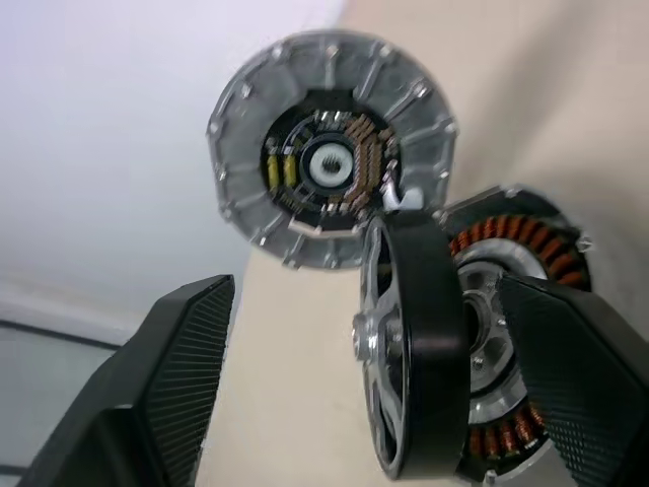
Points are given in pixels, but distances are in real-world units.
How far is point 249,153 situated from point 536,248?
0.10m

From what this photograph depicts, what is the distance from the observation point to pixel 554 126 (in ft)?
0.51

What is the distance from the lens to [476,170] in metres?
0.19

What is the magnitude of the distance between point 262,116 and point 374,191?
0.05 m

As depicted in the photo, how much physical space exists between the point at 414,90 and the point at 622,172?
0.07 m

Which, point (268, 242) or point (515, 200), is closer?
point (515, 200)

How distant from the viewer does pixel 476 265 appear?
138mm

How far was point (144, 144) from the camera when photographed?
85.1 centimetres

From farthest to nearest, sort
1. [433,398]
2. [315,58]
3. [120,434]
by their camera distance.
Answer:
[315,58], [433,398], [120,434]

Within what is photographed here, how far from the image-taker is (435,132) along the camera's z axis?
13.7cm

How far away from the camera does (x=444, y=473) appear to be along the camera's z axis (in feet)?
0.33

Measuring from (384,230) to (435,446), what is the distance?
5.6cm

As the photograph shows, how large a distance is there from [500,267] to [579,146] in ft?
0.18

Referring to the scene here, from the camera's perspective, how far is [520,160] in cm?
16.7

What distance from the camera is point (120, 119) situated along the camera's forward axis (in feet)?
2.65

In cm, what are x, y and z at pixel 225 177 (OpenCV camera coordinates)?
(-3.7, -2.6, 15.7)

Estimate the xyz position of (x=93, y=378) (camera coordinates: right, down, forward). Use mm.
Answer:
(-36, 21, 62)

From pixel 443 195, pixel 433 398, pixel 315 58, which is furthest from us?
pixel 443 195

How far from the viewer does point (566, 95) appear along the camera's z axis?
0.15m

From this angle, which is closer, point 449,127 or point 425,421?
point 425,421

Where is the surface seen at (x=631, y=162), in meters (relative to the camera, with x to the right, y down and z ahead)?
(0.095, -0.025, 0.121)

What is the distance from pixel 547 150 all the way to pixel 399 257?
94 mm
